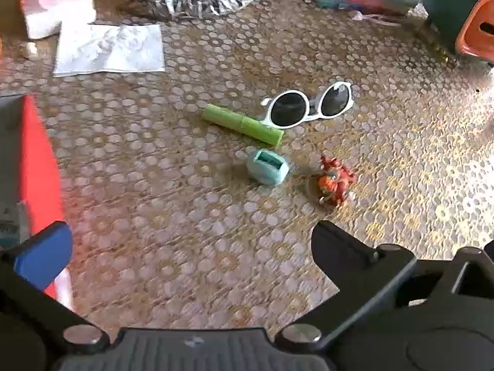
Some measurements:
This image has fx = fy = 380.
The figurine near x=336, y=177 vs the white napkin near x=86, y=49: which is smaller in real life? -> the figurine
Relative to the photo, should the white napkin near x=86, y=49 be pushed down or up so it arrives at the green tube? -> down
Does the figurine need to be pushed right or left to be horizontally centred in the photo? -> left
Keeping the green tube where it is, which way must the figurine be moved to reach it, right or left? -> left
